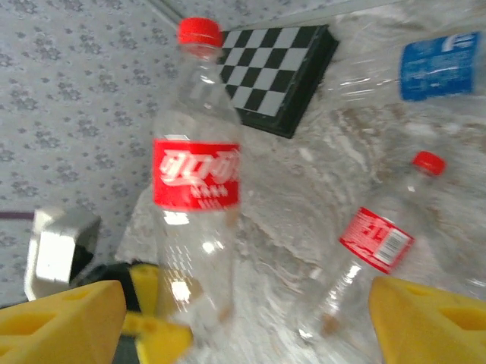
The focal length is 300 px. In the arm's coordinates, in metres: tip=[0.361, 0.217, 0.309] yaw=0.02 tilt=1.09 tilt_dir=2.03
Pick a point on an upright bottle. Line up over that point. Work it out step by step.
Upright bottle: pixel (196, 183)
Where the gripper would land: (433, 321)
Offset right in the image ≈ -0.069 m
Offset up in the image ≈ 0.078 m
Image right, in the arm's axes = (cos(yaw), sin(yaw)) = (cos(0.02), sin(0.02)) = (1.000, 0.020)
Image up, in the arm's axes = (-sin(yaw), cos(yaw)) = (-0.020, 1.000)
Move = offset right * image right + offset up * image up = -0.069 * (1.000, 0.020) + 0.078 * (-0.020, 1.000) = (-0.071, 0.077) m
Target = tip + move = (0.361, 0.217) + (-0.071, 0.077) = (0.290, 0.294) m
Distance to move = sqrt((-0.071)^2 + 0.077^2) = 0.105 m
Lined up before the move (within 0.02 m)? 0.105 >= 0.02, so no
